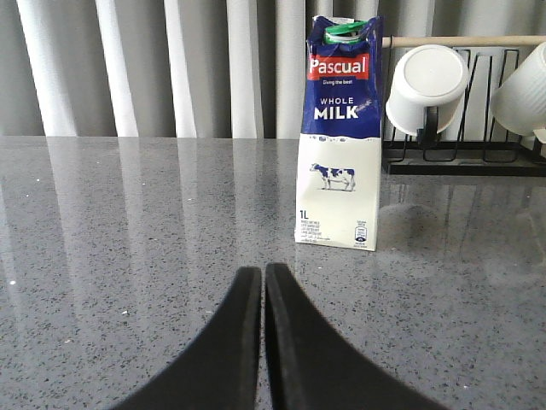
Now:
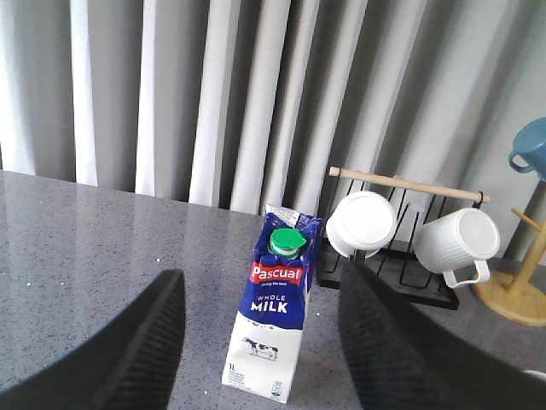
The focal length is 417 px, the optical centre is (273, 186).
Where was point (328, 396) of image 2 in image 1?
[424, 244]
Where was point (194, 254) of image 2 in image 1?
[244, 166]
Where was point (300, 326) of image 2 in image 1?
[377, 134]
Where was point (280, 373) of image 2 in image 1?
[361, 208]
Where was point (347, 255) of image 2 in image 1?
[416, 132]
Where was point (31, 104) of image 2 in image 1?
[64, 59]
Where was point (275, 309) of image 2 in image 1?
[344, 116]
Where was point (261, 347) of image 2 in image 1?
[334, 173]
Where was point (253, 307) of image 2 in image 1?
[317, 114]
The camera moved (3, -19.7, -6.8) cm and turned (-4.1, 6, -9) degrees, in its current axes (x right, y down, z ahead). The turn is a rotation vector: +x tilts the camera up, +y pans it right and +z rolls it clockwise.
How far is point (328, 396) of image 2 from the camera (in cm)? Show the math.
In image 1: (424, 244)
Lens distortion: small
Corrected for the turn = (424, 244) rotated by (4.1, -6, 9) degrees = (367, 231)
Parallax in y = 231 − 396 = -165 px
Pixels from centre = 231 − 186 = 45 px
Depth = (focal length × move down − pixels from centre × move ahead) ÷ parallax = (417 × (-19.7) − 45 × (-6.8)) ÷ (-165) = (-8214.9 − (-306)) ÷ (-165) = -7908.9 ÷ (-165) = 47.9 cm
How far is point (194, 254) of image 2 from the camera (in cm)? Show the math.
In image 1: (244, 166)
Lens distortion: small
Corrected for the turn = (244, 166) rotated by (4.1, -6, 9) degrees = (205, 128)
Parallax in y = 128 − 254 = -126 px
Pixels from centre = 128 − 186 = -58 px
Depth = (focal length × move down − pixels from centre × move ahead) ÷ parallax = (417 × (-19.7) − (-58) × (-6.8)) ÷ (-126) = (-8214.9 − 394.4) ÷ (-126) = -8609.3 ÷ (-126) = 68.3 cm
